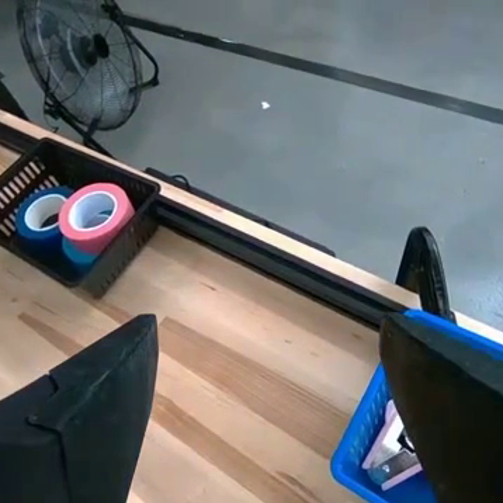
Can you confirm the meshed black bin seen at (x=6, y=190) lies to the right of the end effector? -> No.
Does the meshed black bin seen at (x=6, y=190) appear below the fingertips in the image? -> No.
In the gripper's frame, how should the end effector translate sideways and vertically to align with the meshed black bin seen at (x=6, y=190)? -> Left: 8.9 inches, down: 1.5 inches.
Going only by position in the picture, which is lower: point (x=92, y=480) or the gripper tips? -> Point (x=92, y=480).
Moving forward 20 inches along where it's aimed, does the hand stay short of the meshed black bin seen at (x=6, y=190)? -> No.
